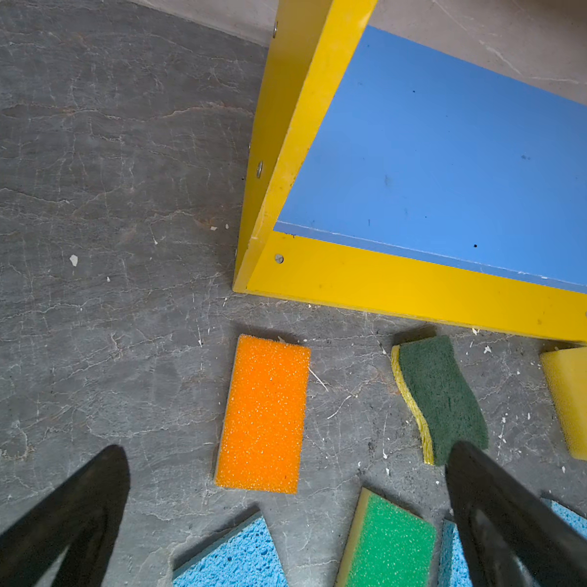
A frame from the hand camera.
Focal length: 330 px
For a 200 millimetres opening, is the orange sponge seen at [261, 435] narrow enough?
Yep.
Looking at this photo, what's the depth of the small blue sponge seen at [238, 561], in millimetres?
About 253 millimetres.
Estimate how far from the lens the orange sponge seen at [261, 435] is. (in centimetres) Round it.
About 28 centimetres.
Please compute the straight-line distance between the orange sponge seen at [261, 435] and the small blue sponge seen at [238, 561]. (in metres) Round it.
About 0.09 metres.
